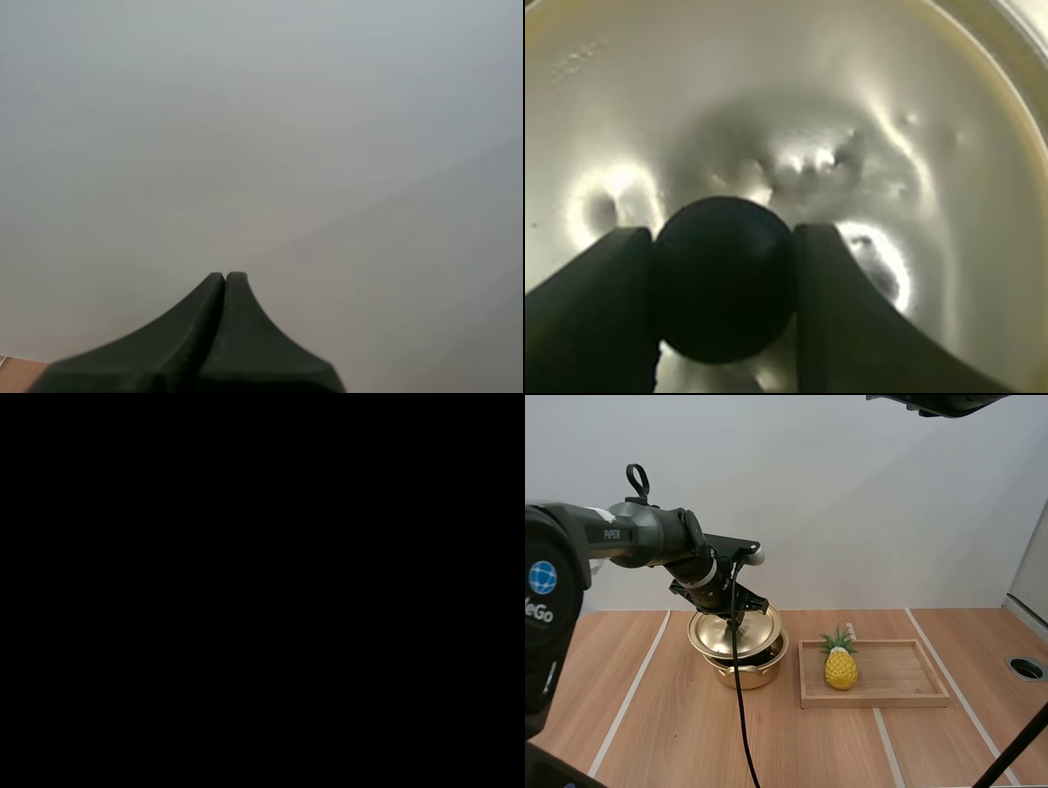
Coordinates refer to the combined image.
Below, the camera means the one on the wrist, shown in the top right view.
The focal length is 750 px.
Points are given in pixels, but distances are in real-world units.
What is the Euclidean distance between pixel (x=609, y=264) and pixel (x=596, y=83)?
About 0.054 meters
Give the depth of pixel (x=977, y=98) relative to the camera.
About 0.149 meters
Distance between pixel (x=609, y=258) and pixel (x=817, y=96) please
About 0.058 meters
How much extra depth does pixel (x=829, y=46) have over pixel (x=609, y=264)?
About 0.040 meters
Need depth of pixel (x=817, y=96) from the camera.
About 0.151 meters
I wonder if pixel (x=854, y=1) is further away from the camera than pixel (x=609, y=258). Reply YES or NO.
YES
